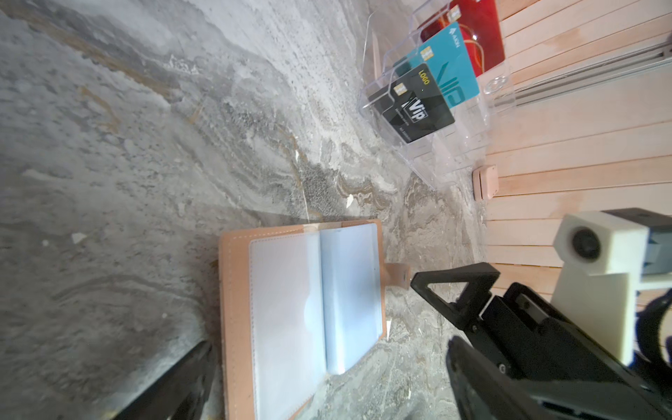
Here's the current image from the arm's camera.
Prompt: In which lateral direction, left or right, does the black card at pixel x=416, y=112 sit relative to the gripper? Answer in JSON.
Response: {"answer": "right"}

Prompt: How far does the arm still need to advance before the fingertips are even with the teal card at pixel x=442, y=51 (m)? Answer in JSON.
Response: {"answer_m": 0.173}

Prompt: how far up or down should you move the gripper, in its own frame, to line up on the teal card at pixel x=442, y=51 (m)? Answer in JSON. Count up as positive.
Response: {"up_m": 0.114}

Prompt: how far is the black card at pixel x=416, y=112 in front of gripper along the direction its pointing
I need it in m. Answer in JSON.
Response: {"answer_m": 0.187}

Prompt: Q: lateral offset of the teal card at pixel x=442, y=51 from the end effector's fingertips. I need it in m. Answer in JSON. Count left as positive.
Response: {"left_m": -0.094}

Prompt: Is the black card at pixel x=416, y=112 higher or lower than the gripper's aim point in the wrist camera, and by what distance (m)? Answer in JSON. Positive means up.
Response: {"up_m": 0.068}

